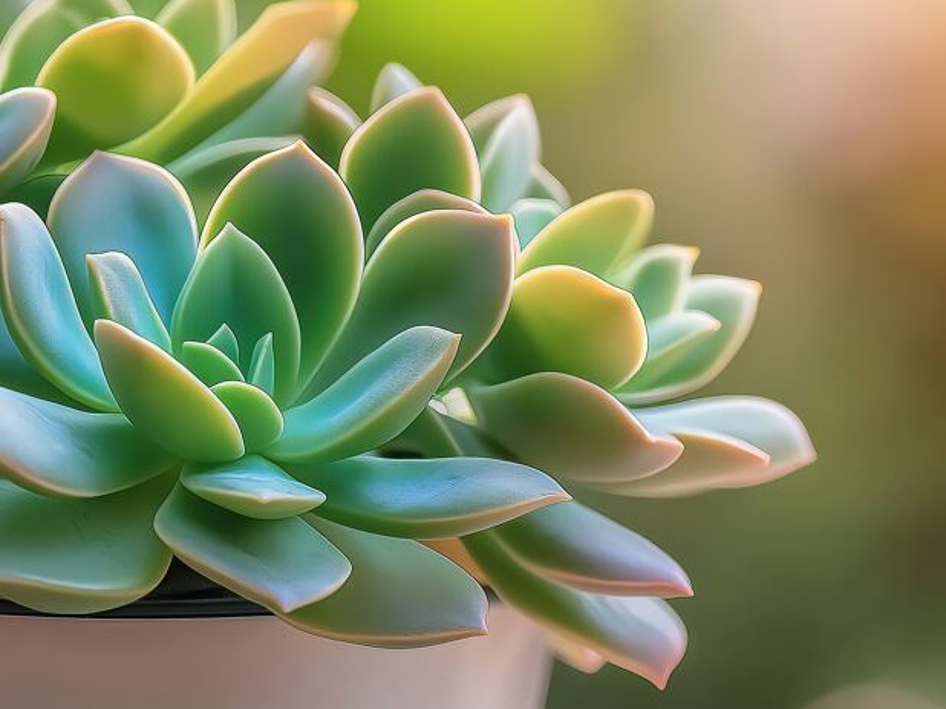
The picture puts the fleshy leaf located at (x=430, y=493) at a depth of 29.3 cm.
